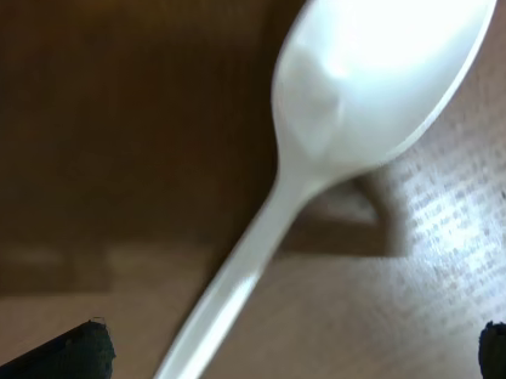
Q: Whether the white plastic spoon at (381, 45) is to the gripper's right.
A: yes
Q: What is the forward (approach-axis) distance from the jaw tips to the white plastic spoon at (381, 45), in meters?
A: 0.02 meters
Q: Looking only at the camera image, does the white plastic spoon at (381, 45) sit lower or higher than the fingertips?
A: higher
